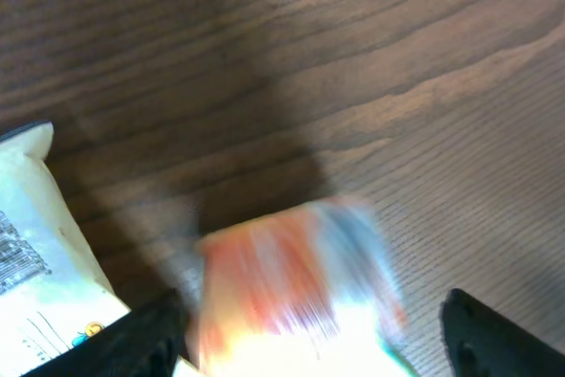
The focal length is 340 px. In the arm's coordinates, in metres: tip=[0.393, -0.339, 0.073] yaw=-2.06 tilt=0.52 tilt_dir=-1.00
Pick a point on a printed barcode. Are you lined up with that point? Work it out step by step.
Printed barcode: pixel (8, 262)
Going straight down, the gripper lands at: (266, 255)
Error right in the image ≈ -0.086 m
Error up in the image ≈ 0.010 m (measured parallel to the ground, though from here the point appears below the landing spot)
Image right, in the arm's axes = (cos(yaw), sin(yaw)) = (cos(-2.06), sin(-2.06)) = (-0.470, -0.883)
Image up, in the arm's axes = (-sin(yaw), cos(yaw)) = (0.883, -0.470)
Move = error right × image right + error up × image up = -0.086 × (-0.470, -0.883) + 0.010 × (0.883, -0.470) = (0.049, 0.071) m
New position = tip + move = (0.393, -0.339) + (0.049, 0.071) = (0.442, -0.268) m
Distance to move = √(0.049² + 0.071²) = 0.086 m
Lined up (within 0.02 m)? 0.086 ≥ 0.02, so no
